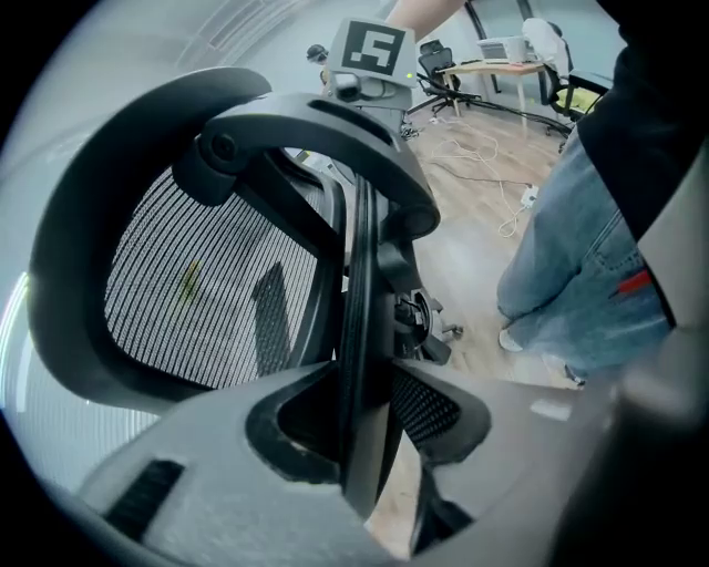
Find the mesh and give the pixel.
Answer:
(211, 288)

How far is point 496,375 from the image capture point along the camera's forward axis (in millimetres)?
634

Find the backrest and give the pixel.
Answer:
[360,333]

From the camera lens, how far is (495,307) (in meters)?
0.768
